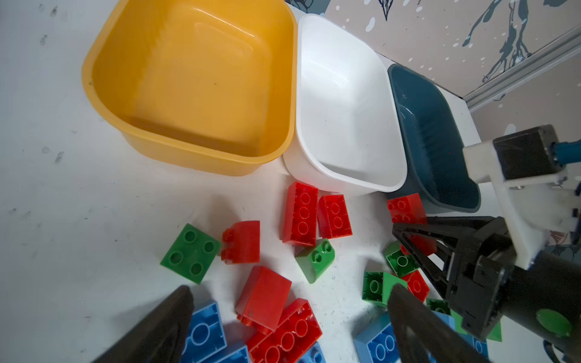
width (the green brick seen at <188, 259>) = 31 millimeters
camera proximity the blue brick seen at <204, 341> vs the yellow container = The blue brick
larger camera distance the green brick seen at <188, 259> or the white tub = The white tub
